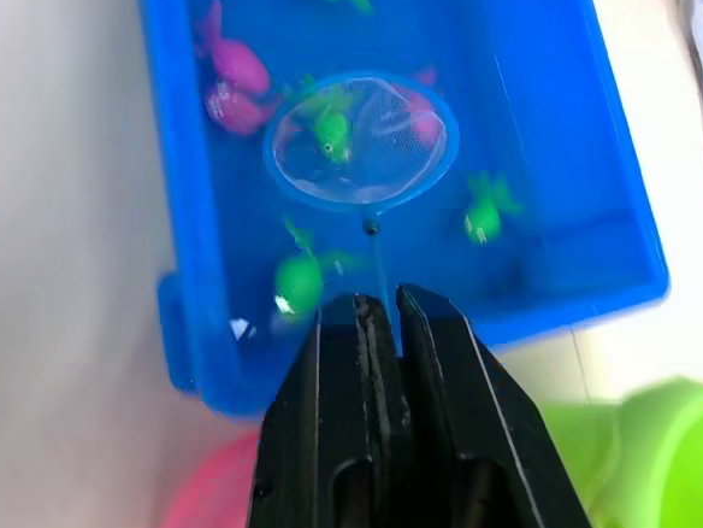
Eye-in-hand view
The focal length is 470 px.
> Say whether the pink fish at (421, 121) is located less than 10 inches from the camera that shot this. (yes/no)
yes
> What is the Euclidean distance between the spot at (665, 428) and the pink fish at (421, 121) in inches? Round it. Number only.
5
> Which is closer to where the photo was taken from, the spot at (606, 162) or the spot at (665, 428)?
spot at (665, 428)
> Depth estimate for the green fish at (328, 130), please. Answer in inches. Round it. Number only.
8
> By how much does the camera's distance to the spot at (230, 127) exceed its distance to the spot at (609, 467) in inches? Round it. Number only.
2
